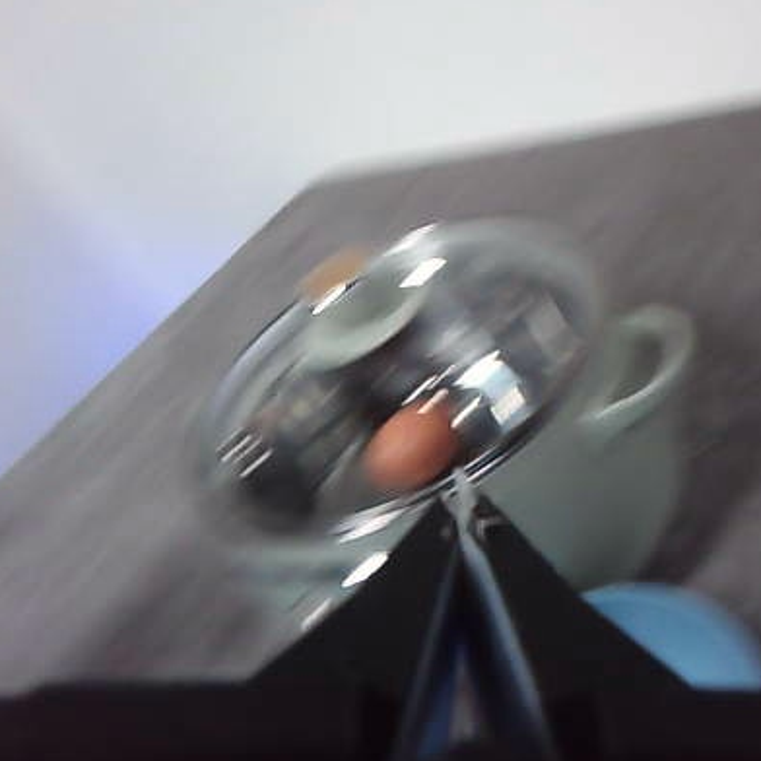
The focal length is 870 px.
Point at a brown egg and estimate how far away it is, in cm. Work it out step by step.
Location: (412, 447)
Edges: (369, 478), (450, 420)
Size in the image = √((450 − 369)² + (478 − 420)²) = 100 px
True size ≈ 5.6 cm
Distance from the camera = focal length × true size ÷ size in the image = 870 × 5.6 ÷ 100 = 48.7 cm
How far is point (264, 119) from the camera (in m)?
1.120
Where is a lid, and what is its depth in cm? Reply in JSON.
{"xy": [385, 406], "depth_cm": 54.8}
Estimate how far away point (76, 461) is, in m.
0.828
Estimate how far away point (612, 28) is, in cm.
81.1
